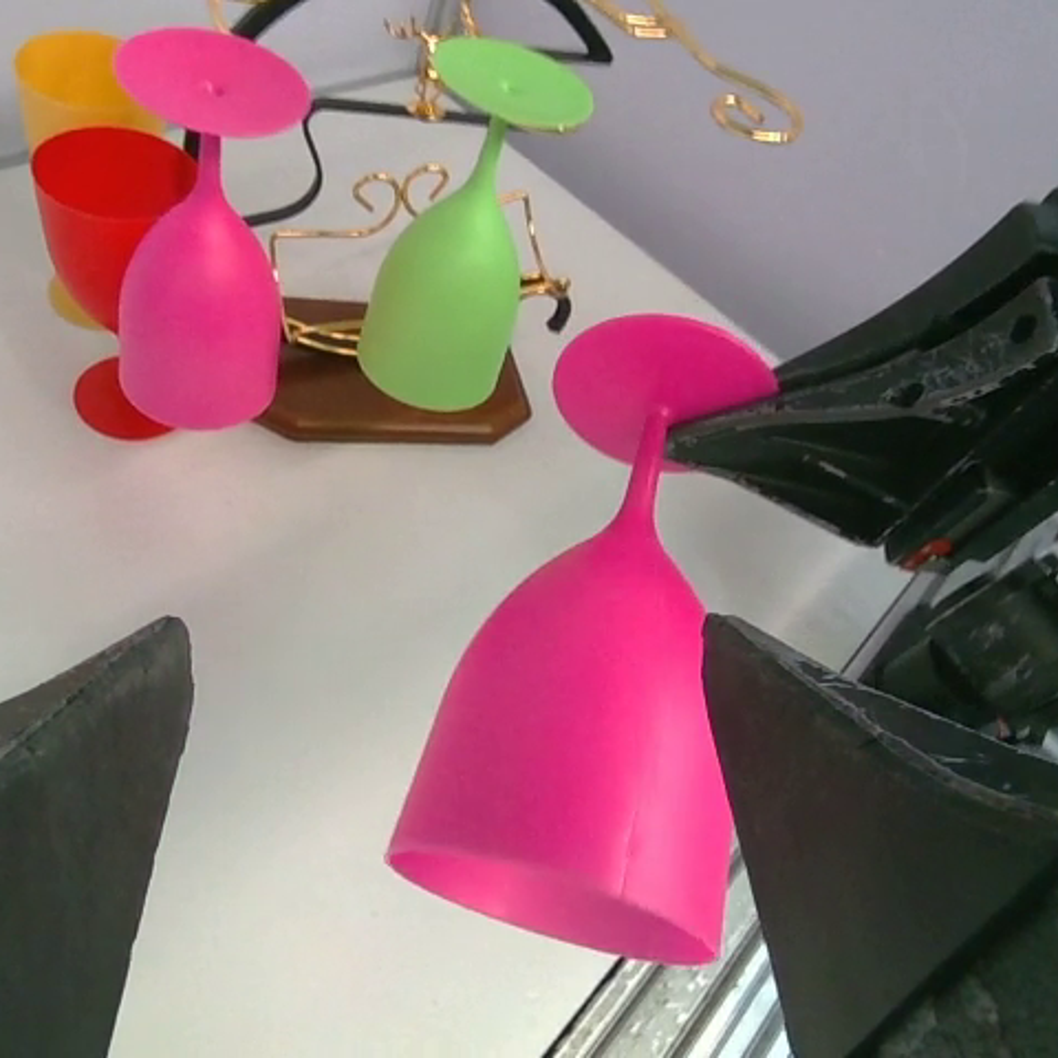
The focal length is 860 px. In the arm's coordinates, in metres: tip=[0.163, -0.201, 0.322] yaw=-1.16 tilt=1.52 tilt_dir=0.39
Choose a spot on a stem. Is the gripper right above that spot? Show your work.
Stem: at (640, 501)
Spot straight below the gripper: (277, 965)
Offset right in the image: about 0.075 m
Offset up in the image: about 0.087 m
Image right, in the arm's axes = (cos(yaw), sin(yaw)) = (cos(-1.16), sin(-1.16)) = (0.399, -0.917)
Image up, in the arm's axes = (-sin(yaw), cos(yaw)) = (0.917, 0.399)
Move = offset right * image right + offset up * image up = 0.075 * (0.399, -0.917) + 0.087 * (0.917, 0.399) = (0.110, -0.034) m
Target = tip + move = (0.163, -0.201) + (0.110, -0.034) = (0.273, -0.235) m
Distance to move = sqrt(0.110^2 + (-0.034)^2) = 0.115 m
Lined up (within 0.02 m)? 0.115 >= 0.02, so no
